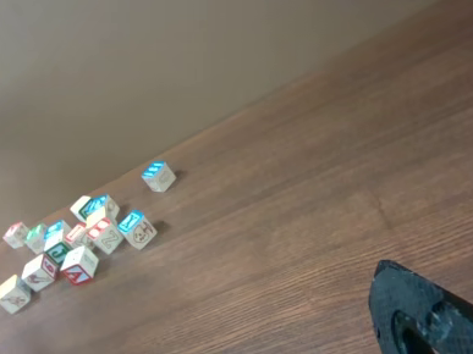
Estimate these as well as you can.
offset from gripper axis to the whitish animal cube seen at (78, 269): Left: 12.0 cm, then down: 26.8 cm.
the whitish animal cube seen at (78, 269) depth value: 46.6 cm.
